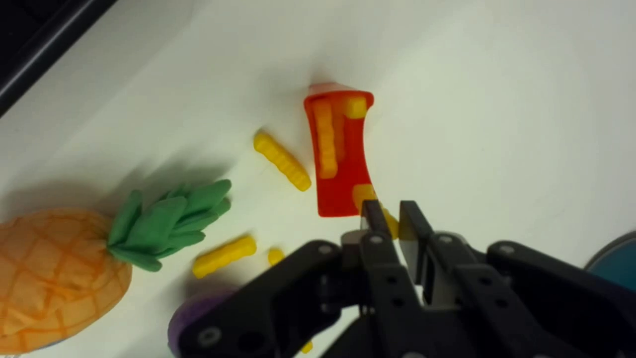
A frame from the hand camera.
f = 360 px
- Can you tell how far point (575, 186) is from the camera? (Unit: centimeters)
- 31.8 cm
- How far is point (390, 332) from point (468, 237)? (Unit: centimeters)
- 27.6 cm
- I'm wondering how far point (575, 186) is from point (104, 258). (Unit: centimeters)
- 36.9 cm
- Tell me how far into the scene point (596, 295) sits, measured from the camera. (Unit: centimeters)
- 9.8 cm
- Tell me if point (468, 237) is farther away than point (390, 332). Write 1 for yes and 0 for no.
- 1
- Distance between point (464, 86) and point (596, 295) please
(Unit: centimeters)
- 20.1 cm
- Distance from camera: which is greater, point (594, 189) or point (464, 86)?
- Point (594, 189)
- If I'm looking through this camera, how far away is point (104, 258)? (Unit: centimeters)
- 22.2 cm
